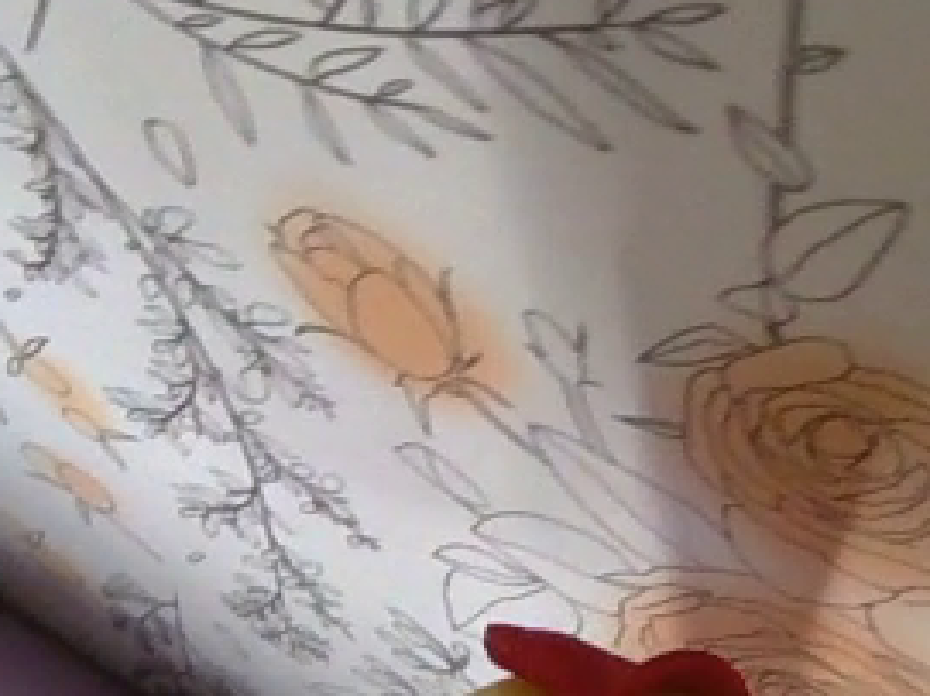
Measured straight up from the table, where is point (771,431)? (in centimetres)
Approx. 0.0 centimetres.
